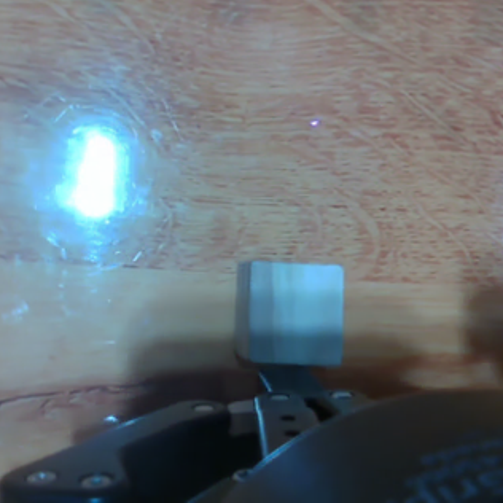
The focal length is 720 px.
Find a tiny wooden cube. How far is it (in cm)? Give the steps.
Position in the image: (287, 293)
Edges: (238, 312), (343, 315)
Size in pixels = √((343 - 238)² + (315 - 312)²) = 105 px
Real size ≈ 3.2 cm
Distance = focal length × real size / size in pixels = 720 × 3.2 / 105 = 21.9 cm
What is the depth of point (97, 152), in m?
0.241
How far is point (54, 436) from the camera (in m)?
0.234
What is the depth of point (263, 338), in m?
0.216
